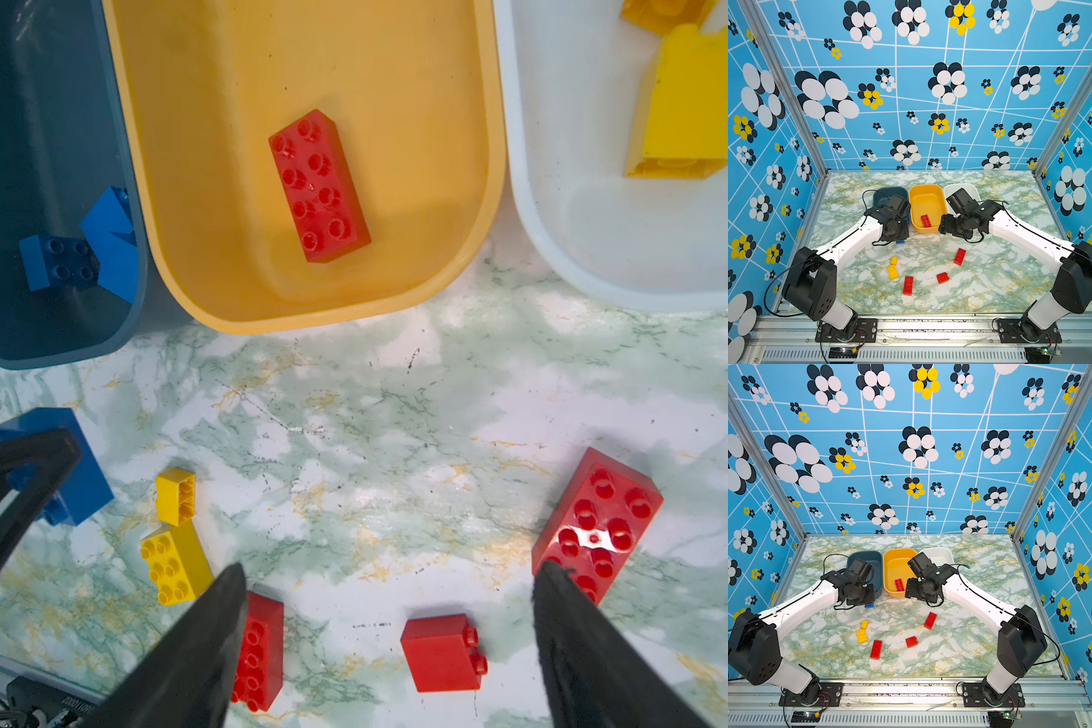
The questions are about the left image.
[request] What is the forward (approach-axis) distance from the jaw tips to the orange-yellow tub at [309, 321]? I need it in meters. A rough figure will do.
[reply] About 0.10 meters
[request] How far would my fingertips travel in a straight line to get to the red square brick at [442, 652]? I need it in meters. A rough figure will do.
[reply] About 0.17 meters
[request] left/right distance from the fingertips to the long red brick at [597, 522]
I need it in meters. A rough figure will do.
[reply] Right: 0.10 meters
[request] i need the depth for the long red brick at [597, 522]
I need it in meters. A rough figure will do.
[reply] About 0.19 meters
[request] How much higher or lower than the tool line is the orange-yellow tub at [309, 321], as seen by the wrist camera? I need it in meters. A rough figure will do.
[reply] Up: 0.02 meters
[request] Tell me which way, left or right, the TCP should go for the orange-yellow tub at [309, 321].
[reply] Left
